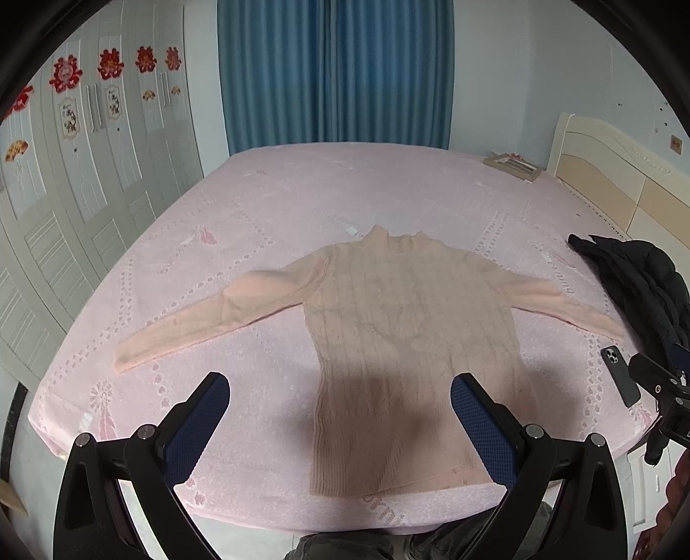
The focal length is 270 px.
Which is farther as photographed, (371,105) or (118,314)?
(371,105)

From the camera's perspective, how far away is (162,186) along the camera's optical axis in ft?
5.065

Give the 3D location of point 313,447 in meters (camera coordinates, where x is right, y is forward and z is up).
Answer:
(-0.031, 0.275, -0.172)

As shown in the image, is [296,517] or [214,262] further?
[214,262]

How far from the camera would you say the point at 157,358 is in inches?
14.29

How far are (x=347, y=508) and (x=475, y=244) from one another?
611 mm

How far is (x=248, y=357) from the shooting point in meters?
0.372

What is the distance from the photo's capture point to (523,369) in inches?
13.07

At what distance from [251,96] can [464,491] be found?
244.3cm

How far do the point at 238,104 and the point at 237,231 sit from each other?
180.5 cm

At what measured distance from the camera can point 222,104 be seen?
1.601m

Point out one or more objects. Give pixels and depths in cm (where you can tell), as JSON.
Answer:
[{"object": "peach cable-knit sweater", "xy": [410, 345]}, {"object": "pink bed", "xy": [302, 207], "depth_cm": 72.8}]

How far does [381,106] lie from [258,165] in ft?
4.057

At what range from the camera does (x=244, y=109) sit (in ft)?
5.438

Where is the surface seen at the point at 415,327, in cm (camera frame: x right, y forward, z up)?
(11.6, 39.8, -4.2)

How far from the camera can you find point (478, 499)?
21.2 centimetres

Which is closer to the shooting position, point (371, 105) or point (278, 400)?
point (278, 400)

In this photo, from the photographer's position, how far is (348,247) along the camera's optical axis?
1.829 feet
